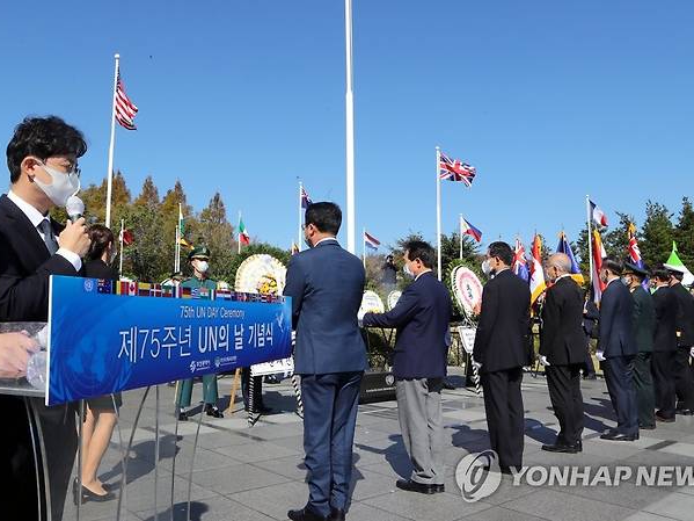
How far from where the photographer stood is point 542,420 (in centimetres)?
837

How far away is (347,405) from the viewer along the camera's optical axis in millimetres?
4211

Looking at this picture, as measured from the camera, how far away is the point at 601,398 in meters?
10.7

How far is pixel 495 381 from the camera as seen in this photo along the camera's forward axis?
5667 millimetres

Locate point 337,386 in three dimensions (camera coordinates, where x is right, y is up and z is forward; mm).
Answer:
(-65, -890, 4149)

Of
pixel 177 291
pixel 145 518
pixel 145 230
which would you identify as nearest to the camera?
pixel 177 291

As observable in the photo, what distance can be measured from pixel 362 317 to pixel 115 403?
10.2 ft

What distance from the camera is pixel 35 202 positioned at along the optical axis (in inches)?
86.5

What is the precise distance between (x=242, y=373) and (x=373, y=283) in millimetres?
10597

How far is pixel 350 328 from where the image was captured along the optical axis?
4.19 m

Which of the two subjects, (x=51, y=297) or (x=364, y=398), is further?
(x=364, y=398)

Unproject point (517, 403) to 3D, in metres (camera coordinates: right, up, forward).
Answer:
(1.64, -1.37, 5.64)

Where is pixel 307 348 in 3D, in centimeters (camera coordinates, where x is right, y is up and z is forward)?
(-27, -61, 405)

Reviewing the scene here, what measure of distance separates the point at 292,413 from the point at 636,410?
15.0ft

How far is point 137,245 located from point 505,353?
41.6 m

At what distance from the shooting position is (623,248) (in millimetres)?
33920

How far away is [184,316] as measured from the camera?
2.25 m

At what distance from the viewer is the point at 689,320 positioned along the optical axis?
32.1 ft

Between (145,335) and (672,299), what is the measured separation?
887 centimetres

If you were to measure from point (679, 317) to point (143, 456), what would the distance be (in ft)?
31.5

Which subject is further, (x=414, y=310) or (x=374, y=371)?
(x=374, y=371)

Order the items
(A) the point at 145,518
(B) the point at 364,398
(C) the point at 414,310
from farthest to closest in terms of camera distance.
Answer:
(B) the point at 364,398
(C) the point at 414,310
(A) the point at 145,518

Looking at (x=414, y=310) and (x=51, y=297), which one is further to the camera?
(x=414, y=310)
